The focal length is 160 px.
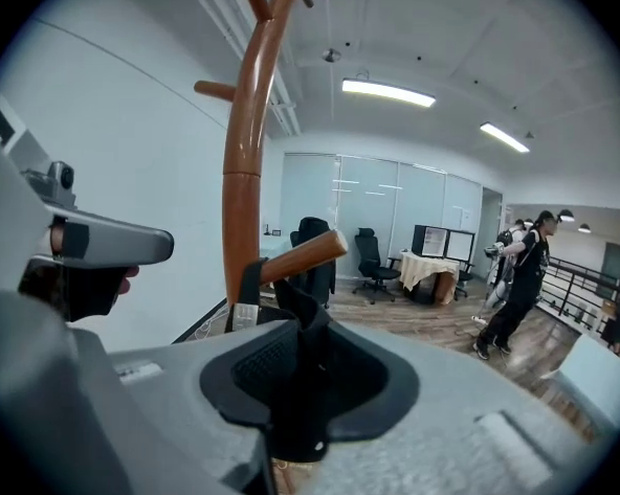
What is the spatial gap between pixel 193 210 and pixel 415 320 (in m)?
2.73

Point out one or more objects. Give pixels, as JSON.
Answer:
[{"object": "small white tag", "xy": [243, 314]}]

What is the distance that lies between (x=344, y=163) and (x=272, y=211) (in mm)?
1523

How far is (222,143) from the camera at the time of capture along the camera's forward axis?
1.36 m

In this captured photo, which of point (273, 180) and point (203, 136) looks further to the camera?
point (273, 180)

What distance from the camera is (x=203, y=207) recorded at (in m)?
1.33

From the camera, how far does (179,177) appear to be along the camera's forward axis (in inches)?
39.05

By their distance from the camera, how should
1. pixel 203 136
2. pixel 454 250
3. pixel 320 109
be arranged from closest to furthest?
pixel 203 136 → pixel 454 250 → pixel 320 109

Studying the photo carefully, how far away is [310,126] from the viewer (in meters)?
2.39

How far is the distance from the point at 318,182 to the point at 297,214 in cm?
66.8

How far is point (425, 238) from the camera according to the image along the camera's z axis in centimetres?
196.7

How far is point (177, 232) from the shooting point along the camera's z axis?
107.4 centimetres

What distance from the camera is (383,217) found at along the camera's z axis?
8.584 feet

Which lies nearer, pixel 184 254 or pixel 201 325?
pixel 184 254

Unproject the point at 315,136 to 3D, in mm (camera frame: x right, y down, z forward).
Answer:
(94, -1958, 2434)

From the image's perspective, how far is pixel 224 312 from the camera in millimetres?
1697

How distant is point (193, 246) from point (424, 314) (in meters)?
2.84

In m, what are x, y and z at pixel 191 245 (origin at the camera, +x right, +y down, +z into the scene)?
(-1.070, -0.011, 1.240)
